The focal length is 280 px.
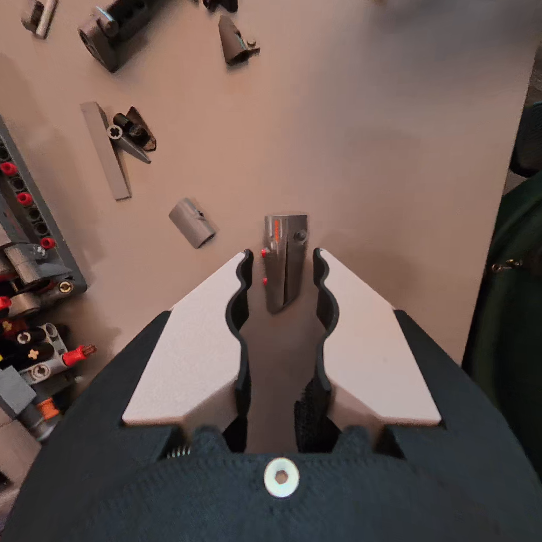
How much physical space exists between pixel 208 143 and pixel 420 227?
0.454 ft

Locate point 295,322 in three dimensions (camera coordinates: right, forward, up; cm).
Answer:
(1.5, 16.5, -3.1)

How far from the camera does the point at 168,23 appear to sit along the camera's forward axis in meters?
0.167

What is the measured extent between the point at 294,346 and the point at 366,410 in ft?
0.340

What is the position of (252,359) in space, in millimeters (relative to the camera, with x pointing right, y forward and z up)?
(-10, 161, -52)

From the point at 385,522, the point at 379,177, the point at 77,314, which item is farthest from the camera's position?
the point at 379,177

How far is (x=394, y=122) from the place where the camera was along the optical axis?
7.02 inches

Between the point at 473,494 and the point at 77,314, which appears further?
the point at 77,314

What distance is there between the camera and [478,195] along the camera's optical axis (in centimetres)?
18.1

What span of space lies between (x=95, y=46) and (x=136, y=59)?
2.3 centimetres

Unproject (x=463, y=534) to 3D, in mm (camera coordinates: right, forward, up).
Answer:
(29, 40, -40)

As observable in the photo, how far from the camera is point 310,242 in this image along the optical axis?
168 mm

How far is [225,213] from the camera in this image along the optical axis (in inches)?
6.48

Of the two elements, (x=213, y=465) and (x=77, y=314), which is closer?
(x=213, y=465)

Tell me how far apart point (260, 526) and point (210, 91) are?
0.629 ft

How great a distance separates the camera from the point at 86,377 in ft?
0.497

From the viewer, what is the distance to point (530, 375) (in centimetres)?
15.5

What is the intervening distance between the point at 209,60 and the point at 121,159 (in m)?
0.076

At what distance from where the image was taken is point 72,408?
65 millimetres

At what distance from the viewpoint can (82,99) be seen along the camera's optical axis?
160mm

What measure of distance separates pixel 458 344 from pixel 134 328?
7.73 inches

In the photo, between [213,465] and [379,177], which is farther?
[379,177]

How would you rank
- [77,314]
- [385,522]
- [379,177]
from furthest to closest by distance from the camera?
1. [379,177]
2. [77,314]
3. [385,522]
